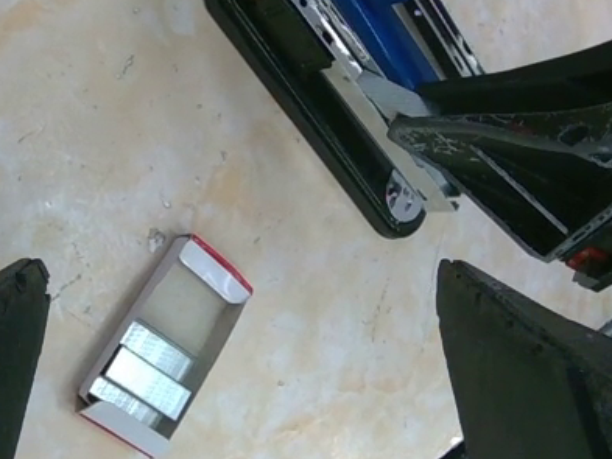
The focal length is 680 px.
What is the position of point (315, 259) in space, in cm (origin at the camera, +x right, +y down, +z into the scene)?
(0.3, 1.3, 30.5)

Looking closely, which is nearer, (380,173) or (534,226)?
(534,226)

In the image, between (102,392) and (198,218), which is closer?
(102,392)

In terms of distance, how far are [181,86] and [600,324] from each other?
37.4 centimetres

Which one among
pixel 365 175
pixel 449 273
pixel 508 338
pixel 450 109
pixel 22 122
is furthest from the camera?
pixel 365 175

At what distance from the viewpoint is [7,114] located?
0.207 meters

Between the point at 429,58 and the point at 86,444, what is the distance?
0.738ft

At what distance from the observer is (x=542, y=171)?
24.7cm

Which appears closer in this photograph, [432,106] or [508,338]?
[508,338]

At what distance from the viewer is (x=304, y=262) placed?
30.0cm

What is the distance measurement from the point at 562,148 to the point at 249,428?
164mm

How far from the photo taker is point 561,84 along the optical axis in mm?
238

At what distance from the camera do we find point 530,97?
247 mm

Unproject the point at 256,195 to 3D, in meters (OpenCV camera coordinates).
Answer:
(-0.021, -0.014, 0.279)

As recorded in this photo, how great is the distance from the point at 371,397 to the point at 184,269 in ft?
0.430

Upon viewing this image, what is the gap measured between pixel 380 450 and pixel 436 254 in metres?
0.104

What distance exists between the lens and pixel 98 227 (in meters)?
0.231

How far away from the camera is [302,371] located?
30.2 centimetres

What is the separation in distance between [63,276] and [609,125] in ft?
0.595

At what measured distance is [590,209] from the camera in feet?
0.789

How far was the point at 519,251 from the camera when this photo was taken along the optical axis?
421 millimetres

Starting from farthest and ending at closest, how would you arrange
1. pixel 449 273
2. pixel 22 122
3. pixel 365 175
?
pixel 365 175, pixel 22 122, pixel 449 273

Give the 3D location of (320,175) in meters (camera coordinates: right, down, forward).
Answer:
(0.006, -0.025, 0.303)
